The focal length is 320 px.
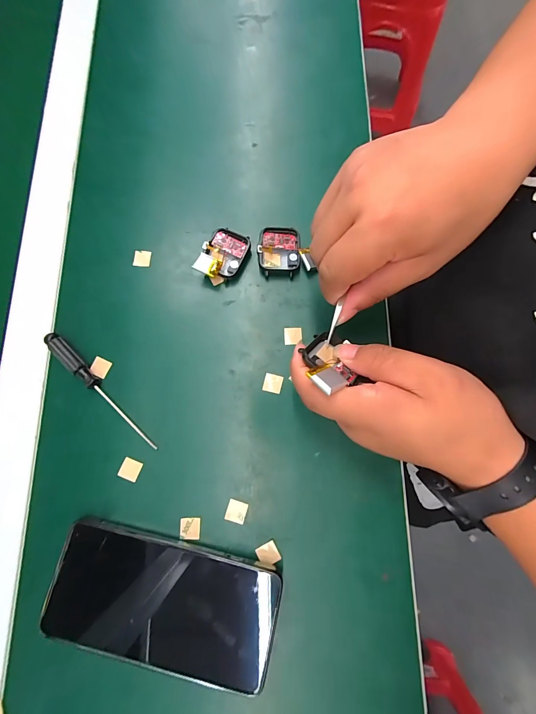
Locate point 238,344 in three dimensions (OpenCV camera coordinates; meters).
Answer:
(-0.026, -0.011, 0.279)

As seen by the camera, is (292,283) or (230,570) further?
(292,283)

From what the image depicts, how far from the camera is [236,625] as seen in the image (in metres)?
0.22

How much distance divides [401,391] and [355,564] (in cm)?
14.8

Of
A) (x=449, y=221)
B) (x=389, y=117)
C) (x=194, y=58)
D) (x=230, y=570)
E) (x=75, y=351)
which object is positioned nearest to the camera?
(x=449, y=221)

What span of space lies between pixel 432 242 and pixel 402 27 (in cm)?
112.7

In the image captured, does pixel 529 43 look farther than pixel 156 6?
No

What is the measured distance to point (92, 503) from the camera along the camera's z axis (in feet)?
0.82

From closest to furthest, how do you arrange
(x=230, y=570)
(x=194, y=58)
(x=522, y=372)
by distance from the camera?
(x=522, y=372) < (x=230, y=570) < (x=194, y=58)

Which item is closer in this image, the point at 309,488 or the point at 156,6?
the point at 309,488

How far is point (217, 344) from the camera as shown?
279mm

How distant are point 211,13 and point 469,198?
1.324 feet

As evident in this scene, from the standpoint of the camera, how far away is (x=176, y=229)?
30.3 centimetres

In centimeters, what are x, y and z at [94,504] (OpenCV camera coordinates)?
(-13.8, 11.8, 25.2)

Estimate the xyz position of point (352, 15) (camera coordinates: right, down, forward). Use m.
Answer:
(0.096, -0.387, 0.358)

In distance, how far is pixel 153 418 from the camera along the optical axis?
0.26m

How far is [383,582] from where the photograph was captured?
0.775 ft

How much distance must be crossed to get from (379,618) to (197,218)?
0.37 meters

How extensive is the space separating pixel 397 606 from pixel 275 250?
0.30 metres

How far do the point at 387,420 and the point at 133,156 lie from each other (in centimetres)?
34.7

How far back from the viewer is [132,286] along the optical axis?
290mm

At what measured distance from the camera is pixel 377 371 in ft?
0.66

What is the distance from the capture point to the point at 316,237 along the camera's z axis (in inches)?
8.15
